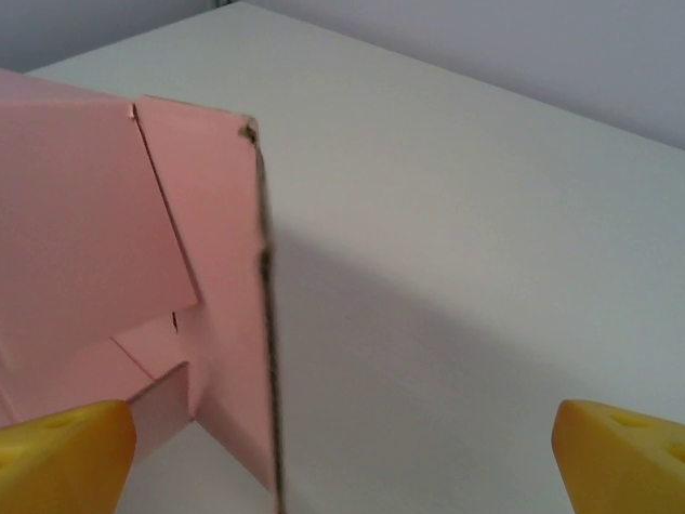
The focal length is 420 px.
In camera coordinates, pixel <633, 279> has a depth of 32.2 cm.
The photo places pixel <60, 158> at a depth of 9.6 cm.
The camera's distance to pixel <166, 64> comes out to 53.4 cm.
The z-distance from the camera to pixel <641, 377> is 26.8 cm.
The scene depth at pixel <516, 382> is 26.3 cm.
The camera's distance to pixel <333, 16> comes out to 66.0 cm.
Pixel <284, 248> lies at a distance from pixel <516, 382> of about 19.0 cm.
